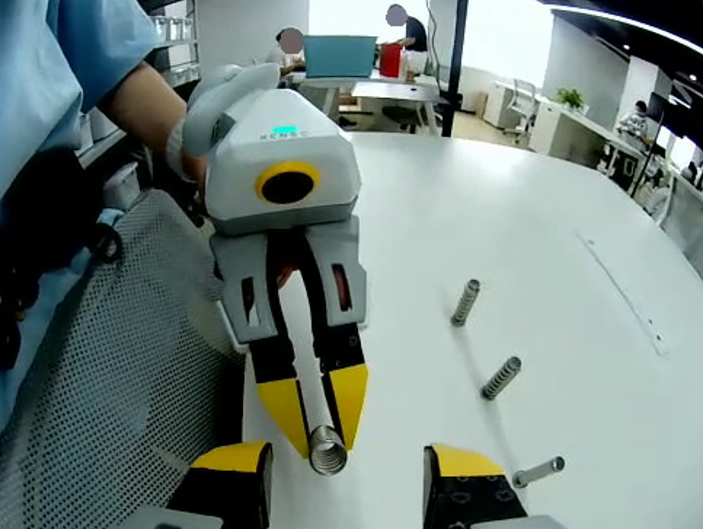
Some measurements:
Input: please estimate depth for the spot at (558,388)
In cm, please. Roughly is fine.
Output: Roughly 26 centimeters from the viewpoint.
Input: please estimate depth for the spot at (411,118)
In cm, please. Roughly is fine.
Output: Roughly 264 centimeters from the viewpoint.
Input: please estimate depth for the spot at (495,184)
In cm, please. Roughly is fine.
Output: Roughly 60 centimeters from the viewpoint.
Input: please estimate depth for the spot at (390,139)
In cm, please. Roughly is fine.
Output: Roughly 75 centimeters from the viewpoint.
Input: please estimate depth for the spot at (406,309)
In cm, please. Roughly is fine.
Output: Roughly 33 centimeters from the viewpoint.
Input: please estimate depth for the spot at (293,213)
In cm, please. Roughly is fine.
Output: Roughly 15 centimeters from the viewpoint.
